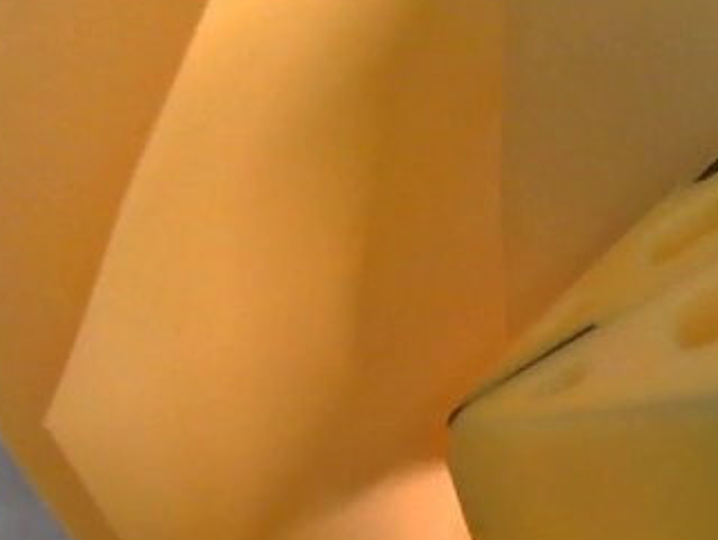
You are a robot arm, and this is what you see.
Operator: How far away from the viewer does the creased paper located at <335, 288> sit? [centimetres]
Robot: 8.7 centimetres
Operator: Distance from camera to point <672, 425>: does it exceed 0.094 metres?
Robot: No
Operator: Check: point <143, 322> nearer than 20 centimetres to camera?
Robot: Yes
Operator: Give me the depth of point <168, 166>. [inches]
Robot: 3.1 inches
